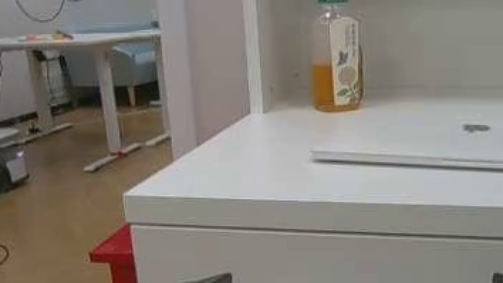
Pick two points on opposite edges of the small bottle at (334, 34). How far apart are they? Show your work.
Physical span ≈ 5.9 cm
Edges: (311, 35), (358, 34)
Span in the image = √((358 - 311)² + (35 - 34)²) = 47 px
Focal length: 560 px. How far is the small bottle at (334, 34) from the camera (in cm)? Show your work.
Depth = focal length · physical span / span in the image = 560 · 5.9 / 47 = 70.3 cm
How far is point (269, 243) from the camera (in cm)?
41.4
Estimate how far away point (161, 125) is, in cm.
392.1
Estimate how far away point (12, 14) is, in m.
3.960
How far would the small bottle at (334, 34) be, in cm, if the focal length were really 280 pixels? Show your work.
Depth = focal length · physical span / span in the image = 280 · 5.9 / 47 = 35.1 cm
